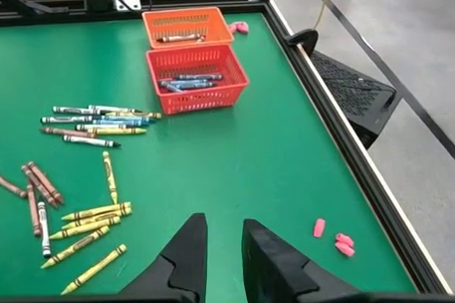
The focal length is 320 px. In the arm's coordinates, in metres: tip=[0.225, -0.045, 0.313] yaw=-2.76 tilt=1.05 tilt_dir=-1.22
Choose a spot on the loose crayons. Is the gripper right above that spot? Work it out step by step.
Loose crayons: pixel (112, 178)
Going straight down, the gripper lands: below the picture
Error right in the picture ≈ -0.122 m
Error up in the picture ≈ 0.234 m
Picture right, in the arm's axes = (cos(yaw), sin(yaw)) = (cos(-2.76), sin(-2.76)) = (-0.928, -0.372)
Picture up, in the arm's axes = (-sin(yaw), cos(yaw)) = (0.372, -0.928)
Move = error right * picture right + error up * picture up = -0.122 * (-0.928, -0.372) + 0.234 * (0.372, -0.928) = (0.200, -0.172) m
Goal = tip + move = (0.225, -0.045) + (0.200, -0.172) = (0.425, -0.217) m
Distance to move = sqrt(0.200^2 + (-0.172)^2) = 0.264 m
Lined up (within 0.02 m)? 0.264 >= 0.02, so no
